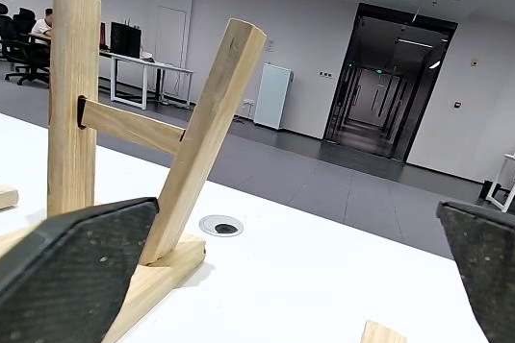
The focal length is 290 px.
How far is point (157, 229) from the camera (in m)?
0.250
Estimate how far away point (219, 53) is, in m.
0.219
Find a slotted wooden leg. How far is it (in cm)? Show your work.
Location: (242, 43)
Edge pixels: (155, 261), (250, 24)
Apparent size = sqrt((250 - 155)**2 + (261 - 24)**2) = 255 px
Physical size ~ 21.0 cm
Distance from the camera = focal length * physical size / apparent size = 290 * 21.0 / 255 = 23.9 cm
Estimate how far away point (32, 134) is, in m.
0.528
